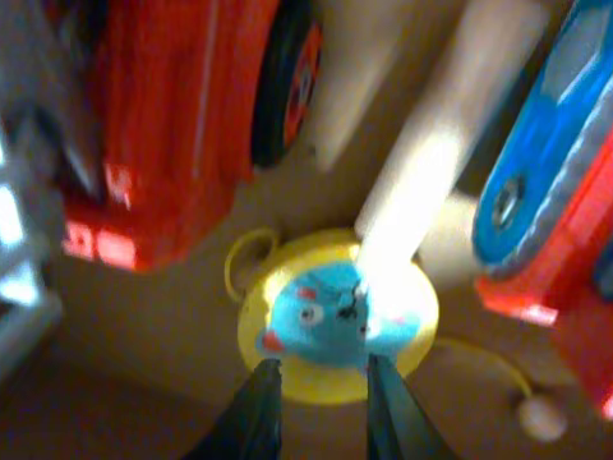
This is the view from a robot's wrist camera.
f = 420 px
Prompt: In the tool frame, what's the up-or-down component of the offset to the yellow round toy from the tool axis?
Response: 9 mm up

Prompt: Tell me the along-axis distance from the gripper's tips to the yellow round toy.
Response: approx. 10 mm

